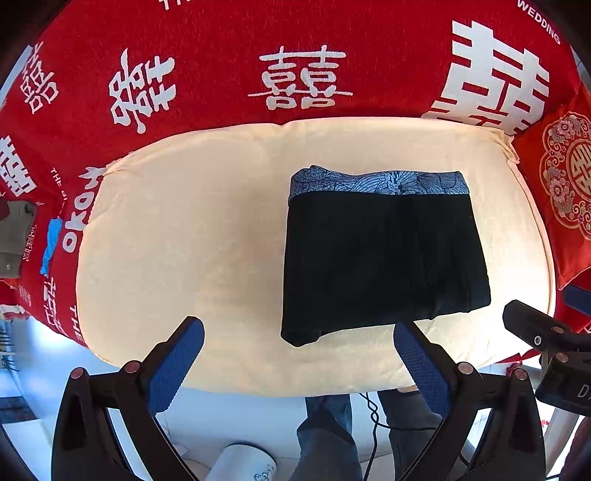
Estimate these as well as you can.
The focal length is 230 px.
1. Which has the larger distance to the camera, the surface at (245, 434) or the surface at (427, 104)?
surface at (245, 434)
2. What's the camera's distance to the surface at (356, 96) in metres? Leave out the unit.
0.355
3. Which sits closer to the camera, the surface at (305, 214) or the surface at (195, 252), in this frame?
surface at (305, 214)
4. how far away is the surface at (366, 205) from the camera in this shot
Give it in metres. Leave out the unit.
0.270
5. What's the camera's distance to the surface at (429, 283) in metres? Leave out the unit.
0.237
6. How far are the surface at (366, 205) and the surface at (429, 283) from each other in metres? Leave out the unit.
0.122
